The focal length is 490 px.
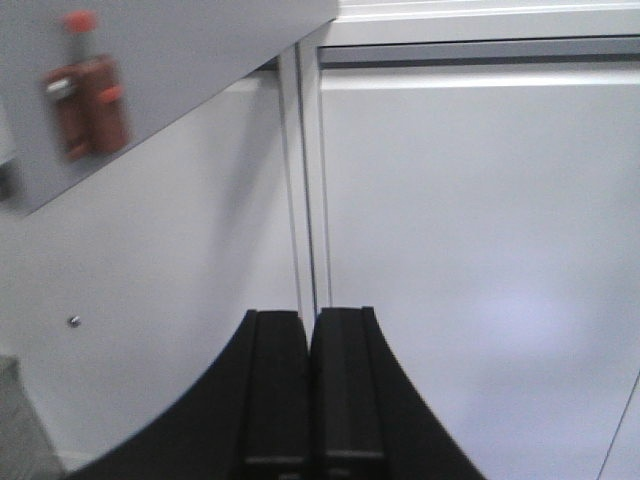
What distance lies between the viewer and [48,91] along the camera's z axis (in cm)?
20.2

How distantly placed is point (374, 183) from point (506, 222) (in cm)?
16.6

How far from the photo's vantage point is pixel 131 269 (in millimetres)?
760

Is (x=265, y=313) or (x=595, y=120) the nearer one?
(x=265, y=313)

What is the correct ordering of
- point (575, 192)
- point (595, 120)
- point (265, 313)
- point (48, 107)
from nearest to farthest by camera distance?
point (265, 313), point (48, 107), point (595, 120), point (575, 192)

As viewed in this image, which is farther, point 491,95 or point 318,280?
point 318,280

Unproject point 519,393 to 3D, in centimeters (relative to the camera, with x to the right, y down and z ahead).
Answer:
(31.1, 26.0, 73.5)

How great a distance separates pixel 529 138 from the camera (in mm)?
548

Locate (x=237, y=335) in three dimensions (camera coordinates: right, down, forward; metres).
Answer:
(-0.014, 0.024, 0.100)

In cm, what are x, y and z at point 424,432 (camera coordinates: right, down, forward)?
(1.7, 3.1, 7.3)

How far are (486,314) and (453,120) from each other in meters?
0.281

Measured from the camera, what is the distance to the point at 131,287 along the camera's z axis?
2.560 feet

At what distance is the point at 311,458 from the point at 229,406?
1.6cm

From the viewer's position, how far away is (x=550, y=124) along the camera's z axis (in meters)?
0.537

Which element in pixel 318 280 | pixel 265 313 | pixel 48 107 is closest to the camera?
pixel 265 313

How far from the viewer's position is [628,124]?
1.709ft

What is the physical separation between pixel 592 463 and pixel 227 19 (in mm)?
852

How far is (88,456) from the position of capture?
102.4cm

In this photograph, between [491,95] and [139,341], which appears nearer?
[491,95]

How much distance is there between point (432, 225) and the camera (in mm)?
624

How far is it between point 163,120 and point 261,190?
0.381 meters

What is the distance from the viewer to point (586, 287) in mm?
625

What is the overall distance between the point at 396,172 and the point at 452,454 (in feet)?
1.784
